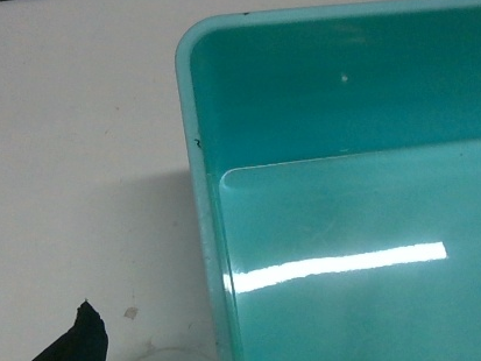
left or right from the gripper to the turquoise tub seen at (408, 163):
right
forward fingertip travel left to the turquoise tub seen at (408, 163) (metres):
0.15
